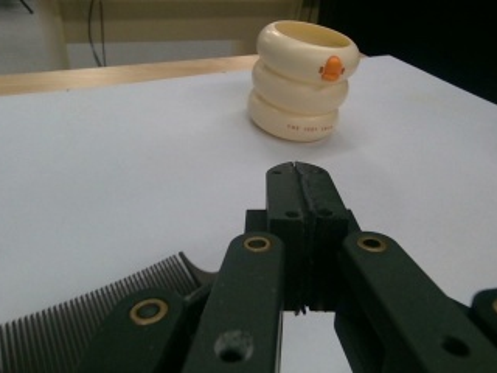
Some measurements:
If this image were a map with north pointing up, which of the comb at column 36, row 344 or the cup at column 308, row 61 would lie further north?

The cup

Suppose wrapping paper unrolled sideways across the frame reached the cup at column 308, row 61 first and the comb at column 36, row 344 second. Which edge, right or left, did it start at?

Right

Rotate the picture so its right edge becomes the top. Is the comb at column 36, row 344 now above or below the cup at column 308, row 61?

Below

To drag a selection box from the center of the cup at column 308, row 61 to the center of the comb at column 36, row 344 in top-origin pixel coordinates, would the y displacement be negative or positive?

Positive

